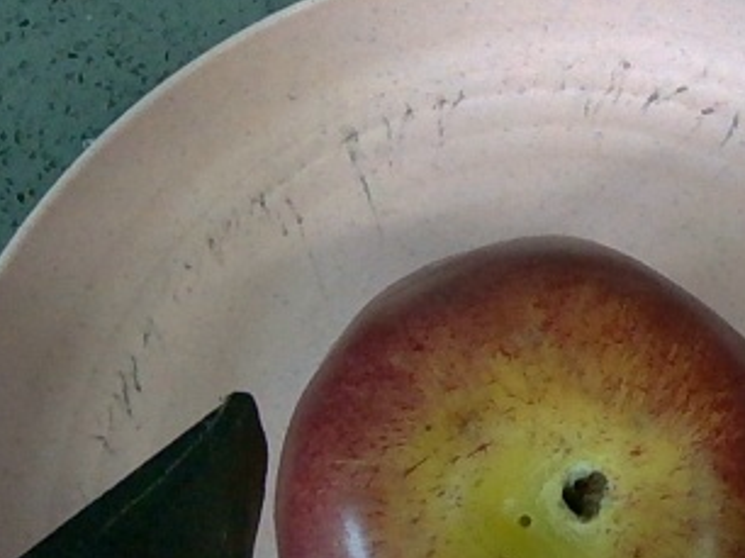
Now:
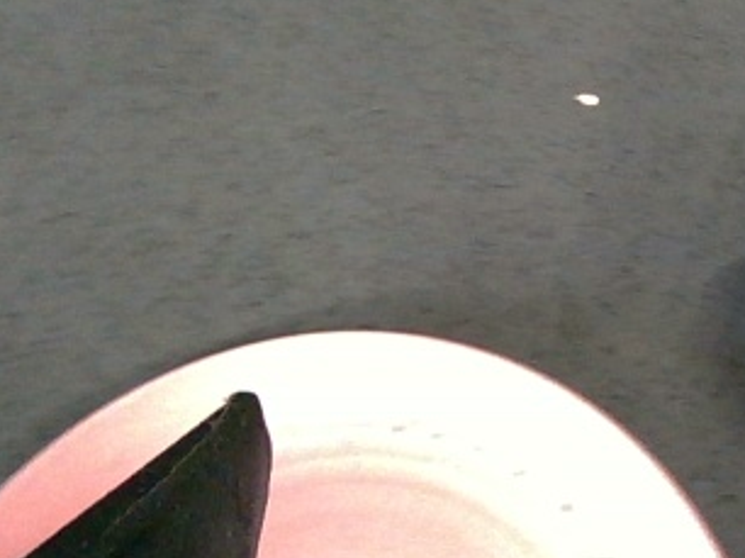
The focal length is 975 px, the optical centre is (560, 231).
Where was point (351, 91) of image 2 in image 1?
out of view
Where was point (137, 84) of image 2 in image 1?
out of view
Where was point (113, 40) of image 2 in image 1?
out of view
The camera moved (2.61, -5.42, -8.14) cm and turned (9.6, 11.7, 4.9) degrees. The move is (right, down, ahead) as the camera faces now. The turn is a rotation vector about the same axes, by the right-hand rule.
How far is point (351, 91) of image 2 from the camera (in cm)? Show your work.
Match in image 1: out of view, so can't triangulate
Depth by eye ~ 40.0 cm
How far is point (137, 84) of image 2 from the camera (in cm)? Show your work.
Match in image 1: out of view, so can't triangulate
Depth by eye ~ 39.0 cm
